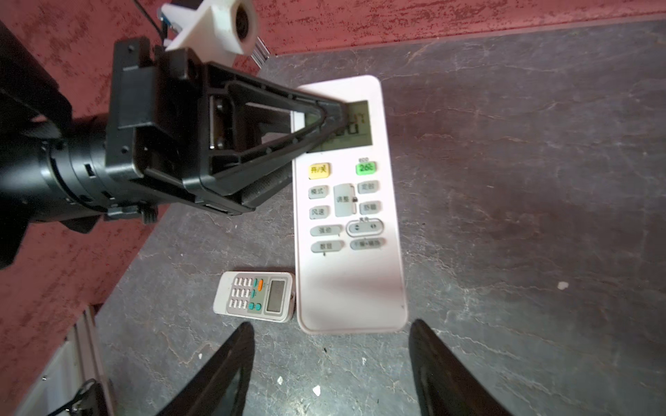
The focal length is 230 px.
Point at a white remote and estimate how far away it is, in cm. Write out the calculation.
Location: (350, 280)
Edge pixels: (326, 81), (354, 332)
Apparent size = sqrt((354 - 326)^2 + (332 - 81)^2) = 253 px
Physical size: about 13.0 cm
Depth = focal length * physical size / apparent size = 230 * 13.0 / 253 = 11.8 cm
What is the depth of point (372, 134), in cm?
13.1
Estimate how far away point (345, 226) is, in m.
0.122
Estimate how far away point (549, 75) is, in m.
0.265
